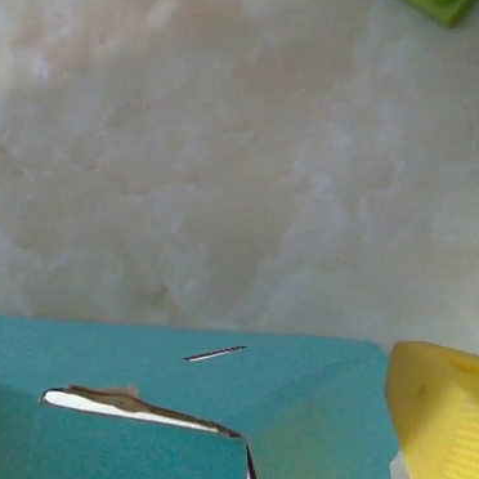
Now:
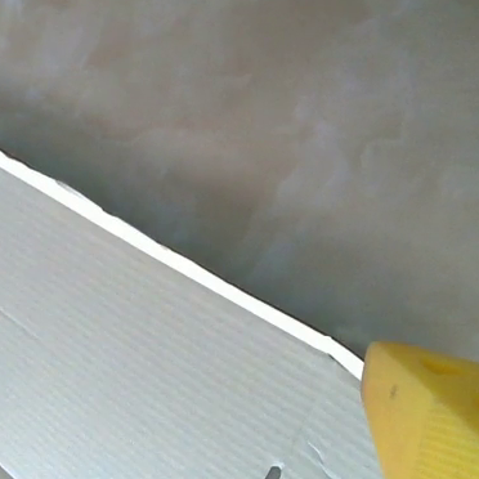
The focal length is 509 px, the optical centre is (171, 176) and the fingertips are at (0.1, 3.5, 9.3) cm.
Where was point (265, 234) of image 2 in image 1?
[272, 283]
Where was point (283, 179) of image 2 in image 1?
[286, 230]
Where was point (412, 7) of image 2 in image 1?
[396, 64]
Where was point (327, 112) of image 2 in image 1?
[324, 165]
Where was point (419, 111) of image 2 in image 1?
[408, 161]
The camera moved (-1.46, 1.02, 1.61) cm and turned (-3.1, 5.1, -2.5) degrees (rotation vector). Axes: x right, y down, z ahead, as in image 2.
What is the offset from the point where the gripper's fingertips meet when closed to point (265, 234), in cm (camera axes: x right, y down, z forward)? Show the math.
In image 1: (272, 283)
Lens distortion: small
With the camera's turn undone = (272, 283) rotated by (3.1, -5.1, 2.5) degrees = (221, 257)
Disparity in x = 221 − 265 = -44 px
Pixels from centre = 221 − 171 = 50 px
Depth = (focal length × move right − pixels from centre × move ahead) / disparity = (509 × (-1.46) − 50 × 1.61) / (-44) = (-743.14 − 80.5) / (-44) = -823.64 / (-44) = 18.7 cm
Right of the camera = (x − centre x) × depth / focal length = (265 − 171) × 18.7 / 509 = 3.5 cm
Down from the camera = (y − centre y) × depth / focal length = (234 − 176) × 18.7 / 509 = 2.1 cm
Offset = (right, down, depth) − fingertips = (3.5, 2.1, 18.7) − (0.1, 3.5, 9.3) = (3.4, -1.4, 9.4) cm
If I closed now, would that point be between the fingertips? no
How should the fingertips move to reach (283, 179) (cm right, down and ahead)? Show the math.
In image 1: (286, 230)
Lens distortion: small
With the camera's turn undone = (286, 230) rotated by (3.1, -5.1, 2.5) degrees = (237, 206)
Disparity in x = 237 − 283 = -46 px
Pixels from centre = 237 − 171 = 66 px
Depth = (focal length × move right − pixels from centre × move ahead) / disparity = (509 × (-1.46) − 66 × 1.61) / (-46) = (-743.14 − 106.26) / (-46) = -849.4 / (-46) = 18.5 cm
Right of the camera = (x − centre x) × depth / focal length = (283 − 171) × 18.5 / 509 = 4.1 cm
Down from the camera = (y − centre y) × depth / focal length = (179 − 176) × 18.5 / 509 = 0.1 cm
Offset = (right, down, depth) − fingertips = (4.1, 0.1, 18.5) − (0.1, 3.5, 9.3) = (4.0, -3.4, 9.2) cm
If I closed now, would that point be between the fingertips? no
